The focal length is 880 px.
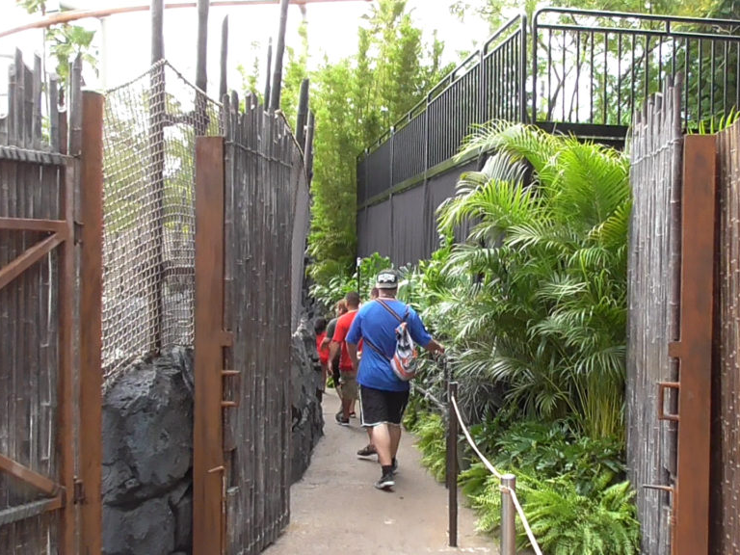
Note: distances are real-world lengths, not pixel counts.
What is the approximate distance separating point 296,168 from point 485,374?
239cm

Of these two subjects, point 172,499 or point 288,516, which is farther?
point 288,516

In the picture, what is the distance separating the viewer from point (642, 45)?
40.3 ft

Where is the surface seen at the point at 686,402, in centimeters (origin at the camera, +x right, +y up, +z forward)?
(156, -61, 426)

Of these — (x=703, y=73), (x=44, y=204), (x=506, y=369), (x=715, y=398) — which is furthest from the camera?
(x=703, y=73)

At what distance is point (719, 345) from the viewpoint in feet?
14.1

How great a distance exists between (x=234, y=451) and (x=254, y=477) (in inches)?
14.6

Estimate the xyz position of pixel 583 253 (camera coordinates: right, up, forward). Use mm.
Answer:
(1395, 154, 5684)

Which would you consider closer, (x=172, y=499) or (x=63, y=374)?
(x=63, y=374)

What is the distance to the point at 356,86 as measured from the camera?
18.1 meters

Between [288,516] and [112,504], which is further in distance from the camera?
[288,516]

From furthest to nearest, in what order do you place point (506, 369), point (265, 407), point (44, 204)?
point (506, 369)
point (265, 407)
point (44, 204)

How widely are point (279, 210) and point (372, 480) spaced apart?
2533mm

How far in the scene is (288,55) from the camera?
22.1 m

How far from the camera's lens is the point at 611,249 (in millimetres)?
5825

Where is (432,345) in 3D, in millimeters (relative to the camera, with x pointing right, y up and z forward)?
(479, -523, 6731)

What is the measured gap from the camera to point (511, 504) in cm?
350

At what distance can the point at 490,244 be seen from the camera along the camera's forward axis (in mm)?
6651

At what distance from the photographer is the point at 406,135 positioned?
1299 centimetres

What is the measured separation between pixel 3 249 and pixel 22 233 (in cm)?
10

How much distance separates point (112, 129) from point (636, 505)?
3641mm

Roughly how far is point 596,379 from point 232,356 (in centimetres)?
259

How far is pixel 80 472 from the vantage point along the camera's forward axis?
3.63 metres
